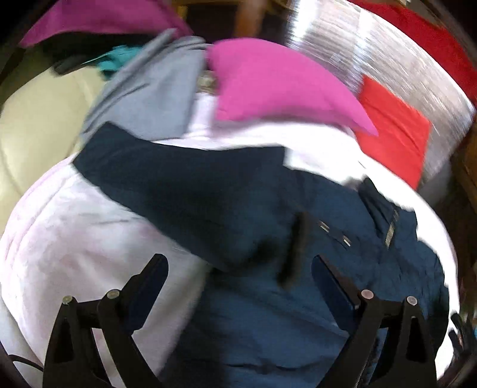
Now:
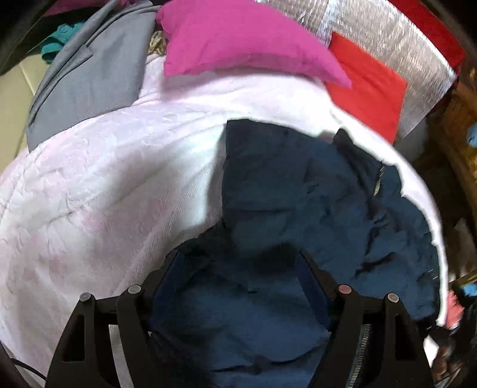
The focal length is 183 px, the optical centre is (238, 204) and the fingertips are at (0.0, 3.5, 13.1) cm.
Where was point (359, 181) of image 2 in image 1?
[376, 225]
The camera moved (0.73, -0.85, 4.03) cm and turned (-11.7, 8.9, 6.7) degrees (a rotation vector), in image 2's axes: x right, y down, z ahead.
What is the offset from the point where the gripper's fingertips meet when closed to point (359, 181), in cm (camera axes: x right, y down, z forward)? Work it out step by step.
Same point in image 1: (376, 225)
Lens distortion: too large to triangulate
Depth by eye ≈ 24.3 cm
Right of the camera ≈ 19.3 cm
Down from the camera ≈ -3.7 cm
Offset = (right, down, depth) − fingertips = (19.3, -3.7, 24.3) − (0.0, 3.5, 13.1) = (19.3, -7.2, 11.2) cm
Would the fingertips close on that exact spot? no
